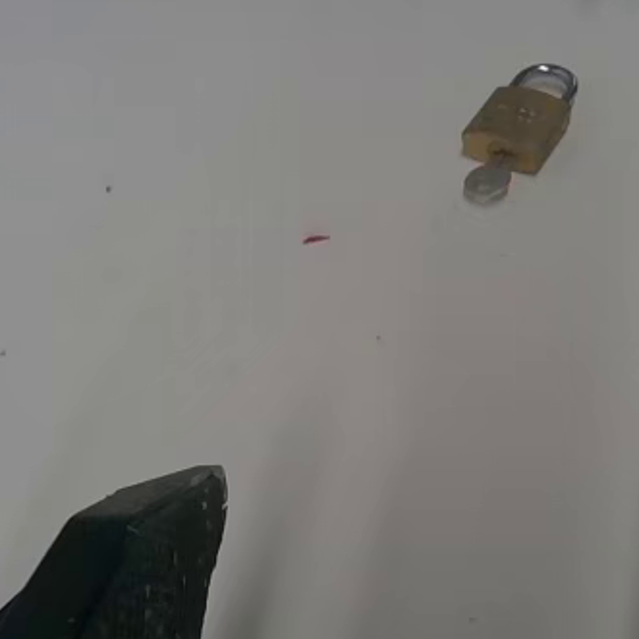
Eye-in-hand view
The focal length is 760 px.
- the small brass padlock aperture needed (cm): 2.4
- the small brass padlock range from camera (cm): 20.8
